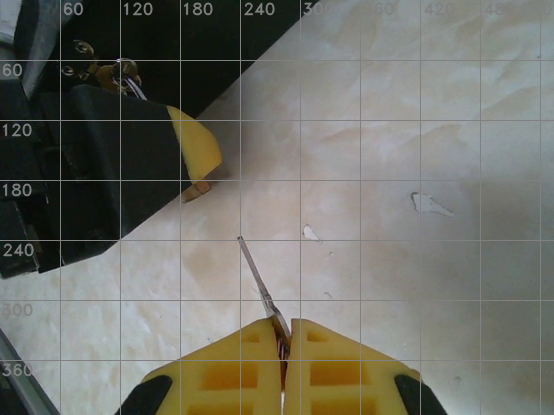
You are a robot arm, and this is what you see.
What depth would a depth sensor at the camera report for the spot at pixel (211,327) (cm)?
18.8 cm.
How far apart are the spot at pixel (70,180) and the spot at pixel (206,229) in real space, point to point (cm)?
9.3 cm.
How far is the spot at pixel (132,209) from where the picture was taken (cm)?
12.4 cm.
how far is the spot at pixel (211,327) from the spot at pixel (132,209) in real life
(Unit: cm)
9.3 cm.
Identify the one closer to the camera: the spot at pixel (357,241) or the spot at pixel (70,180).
The spot at pixel (70,180).
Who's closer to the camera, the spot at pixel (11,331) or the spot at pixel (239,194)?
The spot at pixel (239,194).
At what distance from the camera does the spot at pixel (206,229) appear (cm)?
20.3 cm.
